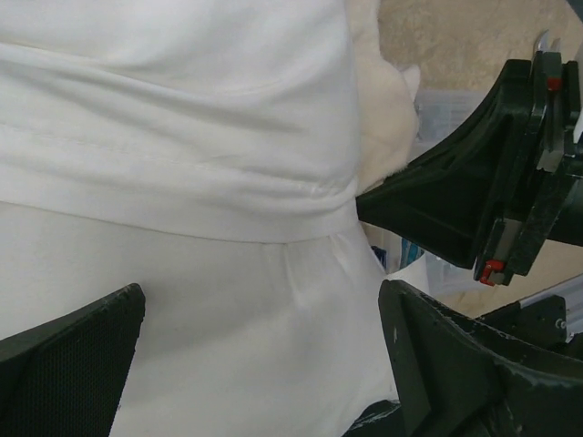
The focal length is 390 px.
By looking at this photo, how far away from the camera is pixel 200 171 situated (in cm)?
17.0

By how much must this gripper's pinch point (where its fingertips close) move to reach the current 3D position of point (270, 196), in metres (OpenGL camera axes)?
(-0.001, 0.036, -0.038)

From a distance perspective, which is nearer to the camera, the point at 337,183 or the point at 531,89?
the point at 531,89

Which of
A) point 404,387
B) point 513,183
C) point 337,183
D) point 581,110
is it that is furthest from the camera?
point 337,183

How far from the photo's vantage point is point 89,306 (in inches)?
4.37

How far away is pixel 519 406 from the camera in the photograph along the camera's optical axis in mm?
63

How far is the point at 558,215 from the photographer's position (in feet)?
0.57

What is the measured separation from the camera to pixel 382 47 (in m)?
0.38

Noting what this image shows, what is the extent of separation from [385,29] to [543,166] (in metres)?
0.28

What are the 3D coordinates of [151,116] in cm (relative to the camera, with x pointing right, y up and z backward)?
(-5.8, 4.2, -16.1)

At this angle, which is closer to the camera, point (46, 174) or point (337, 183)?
point (46, 174)

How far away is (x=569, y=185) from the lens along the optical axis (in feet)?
0.50

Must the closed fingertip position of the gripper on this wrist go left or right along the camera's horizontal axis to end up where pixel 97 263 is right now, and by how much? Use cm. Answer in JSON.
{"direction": "left", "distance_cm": 6.9}

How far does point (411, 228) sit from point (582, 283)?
1.500 feet

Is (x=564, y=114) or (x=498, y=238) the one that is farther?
(x=498, y=238)

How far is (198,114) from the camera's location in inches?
6.59

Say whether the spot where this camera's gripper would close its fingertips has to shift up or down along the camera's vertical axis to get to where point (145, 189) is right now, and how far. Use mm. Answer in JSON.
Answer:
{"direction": "up", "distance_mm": 37}

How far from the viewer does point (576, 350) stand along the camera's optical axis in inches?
15.59

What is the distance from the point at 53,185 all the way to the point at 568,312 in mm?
625

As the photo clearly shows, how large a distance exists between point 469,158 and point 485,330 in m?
0.11

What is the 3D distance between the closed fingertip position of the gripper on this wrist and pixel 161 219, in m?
0.06

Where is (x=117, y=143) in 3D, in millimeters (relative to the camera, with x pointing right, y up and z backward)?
(-71, 31, -159)

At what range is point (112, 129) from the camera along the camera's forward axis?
15.9 centimetres

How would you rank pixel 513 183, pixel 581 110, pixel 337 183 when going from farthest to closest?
1. pixel 337 183
2. pixel 513 183
3. pixel 581 110

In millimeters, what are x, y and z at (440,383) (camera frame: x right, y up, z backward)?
(36, -40, -94)

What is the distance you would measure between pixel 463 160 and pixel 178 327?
0.488 feet

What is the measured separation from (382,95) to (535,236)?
119mm
